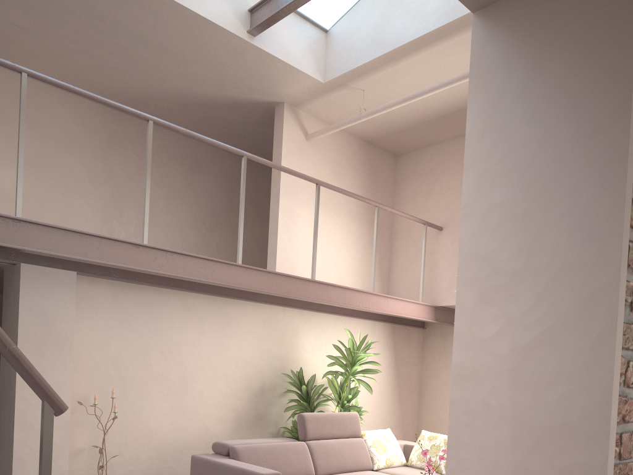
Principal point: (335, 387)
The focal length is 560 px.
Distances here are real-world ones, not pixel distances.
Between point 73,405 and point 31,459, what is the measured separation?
57 cm

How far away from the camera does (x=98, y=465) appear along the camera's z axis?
4.67m

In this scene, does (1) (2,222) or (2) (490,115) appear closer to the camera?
(2) (490,115)

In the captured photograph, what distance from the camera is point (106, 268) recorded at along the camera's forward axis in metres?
4.75

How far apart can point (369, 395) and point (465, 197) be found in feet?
19.2

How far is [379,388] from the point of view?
7.33 m

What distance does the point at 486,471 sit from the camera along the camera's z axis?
1.33 m

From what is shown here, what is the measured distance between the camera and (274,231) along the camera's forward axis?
6186 mm

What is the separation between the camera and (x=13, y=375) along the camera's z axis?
4210 millimetres

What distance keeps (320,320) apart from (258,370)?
1.05 meters

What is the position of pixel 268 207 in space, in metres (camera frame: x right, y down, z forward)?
(-0.97, -2.61, 8.15)

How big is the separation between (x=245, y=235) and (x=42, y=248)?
14.3 ft

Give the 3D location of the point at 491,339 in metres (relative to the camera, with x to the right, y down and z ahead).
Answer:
(0.37, -0.11, 1.32)

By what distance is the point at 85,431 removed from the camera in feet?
15.5

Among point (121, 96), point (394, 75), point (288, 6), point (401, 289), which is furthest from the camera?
point (401, 289)

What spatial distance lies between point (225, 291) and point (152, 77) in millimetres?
2354

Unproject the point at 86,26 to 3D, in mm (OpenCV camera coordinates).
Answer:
(-2189, -3169, 4922)

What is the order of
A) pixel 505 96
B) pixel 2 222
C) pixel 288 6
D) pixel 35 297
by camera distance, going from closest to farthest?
pixel 505 96 < pixel 2 222 < pixel 35 297 < pixel 288 6

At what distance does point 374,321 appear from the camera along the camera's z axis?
7.18 m

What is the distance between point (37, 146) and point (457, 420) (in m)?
6.35

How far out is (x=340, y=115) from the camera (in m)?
6.35

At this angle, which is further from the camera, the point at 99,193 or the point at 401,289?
the point at 401,289

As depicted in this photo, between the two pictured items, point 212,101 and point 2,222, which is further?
point 212,101
